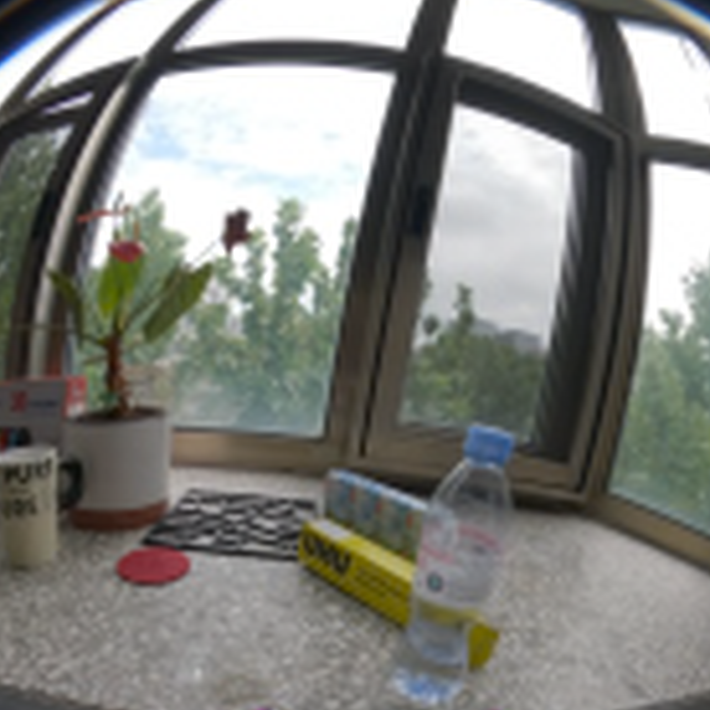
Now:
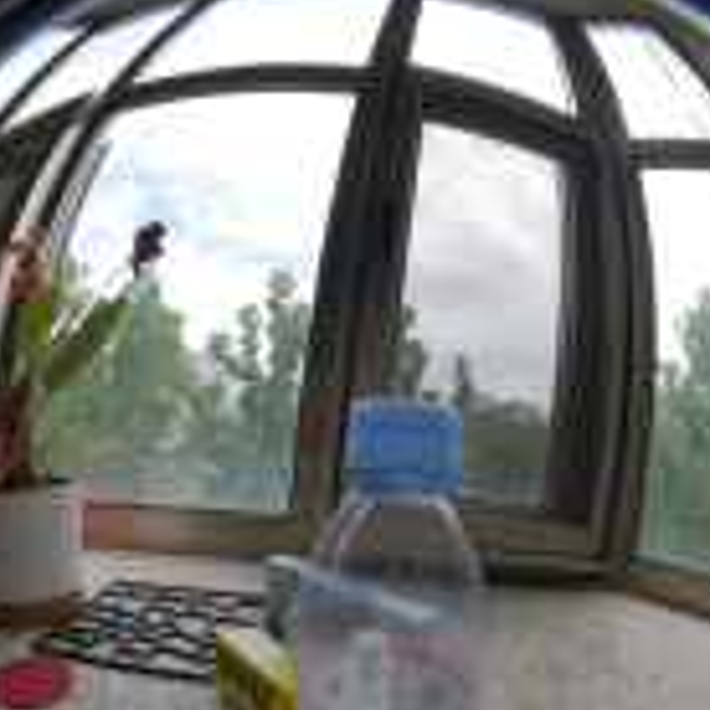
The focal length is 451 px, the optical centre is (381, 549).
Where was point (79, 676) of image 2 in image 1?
[193, 559]
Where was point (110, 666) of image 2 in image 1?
[215, 551]
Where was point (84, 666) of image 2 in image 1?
[194, 552]
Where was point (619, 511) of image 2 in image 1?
[596, 453]
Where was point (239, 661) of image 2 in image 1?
[323, 541]
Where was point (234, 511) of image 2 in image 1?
[276, 433]
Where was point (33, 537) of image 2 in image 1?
[140, 456]
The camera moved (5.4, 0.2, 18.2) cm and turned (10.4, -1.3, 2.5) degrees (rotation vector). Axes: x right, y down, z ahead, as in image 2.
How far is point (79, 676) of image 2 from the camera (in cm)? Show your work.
Match in image 1: (193, 559)
Lens distortion: too large to triangulate
Depth ≈ 32.0 cm
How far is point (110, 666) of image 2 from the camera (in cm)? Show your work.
Match in image 1: (215, 551)
Lens distortion: too large to triangulate
Depth ≈ 34.6 cm
